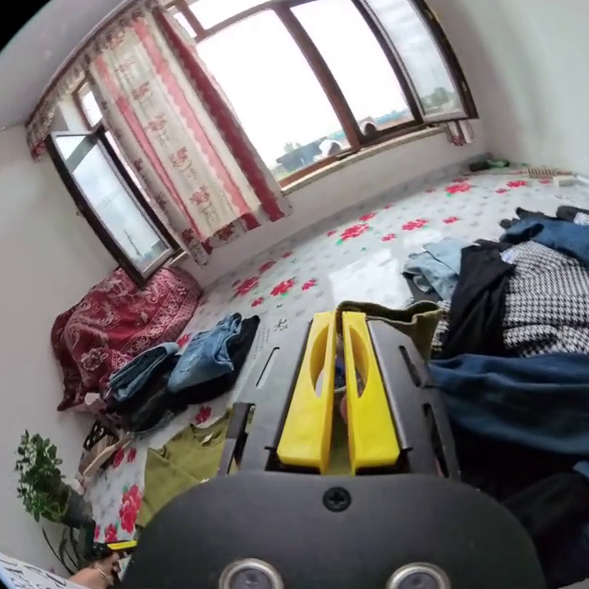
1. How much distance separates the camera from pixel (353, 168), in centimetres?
167.4 centimetres
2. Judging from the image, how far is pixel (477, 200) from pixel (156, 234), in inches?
102.9 inches
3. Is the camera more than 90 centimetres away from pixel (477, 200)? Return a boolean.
true
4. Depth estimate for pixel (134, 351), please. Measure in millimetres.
1307 millimetres
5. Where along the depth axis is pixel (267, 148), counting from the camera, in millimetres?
1773 millimetres
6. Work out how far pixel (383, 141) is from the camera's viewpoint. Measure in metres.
1.671 metres
